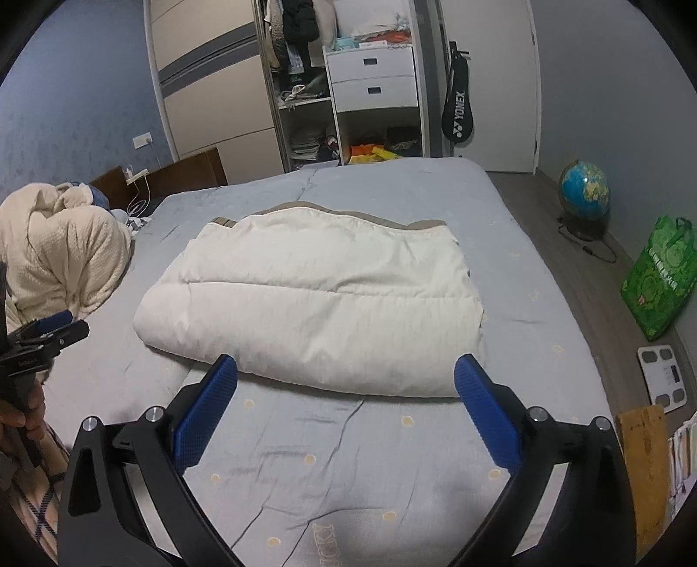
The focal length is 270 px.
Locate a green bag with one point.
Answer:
[660, 277]

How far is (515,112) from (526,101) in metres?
0.147

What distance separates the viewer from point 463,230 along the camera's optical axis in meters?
0.562

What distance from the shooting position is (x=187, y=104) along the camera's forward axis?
4.298 ft

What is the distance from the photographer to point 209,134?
1454mm

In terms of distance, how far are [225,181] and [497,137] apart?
189.1cm

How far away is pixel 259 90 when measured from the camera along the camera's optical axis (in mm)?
1237

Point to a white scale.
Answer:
[664, 375]

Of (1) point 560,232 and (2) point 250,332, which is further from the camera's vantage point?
(1) point 560,232

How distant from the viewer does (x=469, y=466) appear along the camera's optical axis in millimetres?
218

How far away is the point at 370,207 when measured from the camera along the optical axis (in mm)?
708

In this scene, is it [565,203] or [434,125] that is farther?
[434,125]

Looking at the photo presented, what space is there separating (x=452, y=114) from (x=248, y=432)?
6.643ft

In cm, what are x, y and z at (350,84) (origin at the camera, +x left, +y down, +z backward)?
(-1.7, -113.6, -122.9)

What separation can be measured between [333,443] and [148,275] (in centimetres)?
76.7

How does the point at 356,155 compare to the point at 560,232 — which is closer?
the point at 560,232

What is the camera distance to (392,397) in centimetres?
28.1

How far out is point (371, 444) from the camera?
24.3cm

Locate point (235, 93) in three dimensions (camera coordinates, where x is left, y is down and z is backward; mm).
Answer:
(696, -1181, -1256)

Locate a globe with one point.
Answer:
[584, 188]
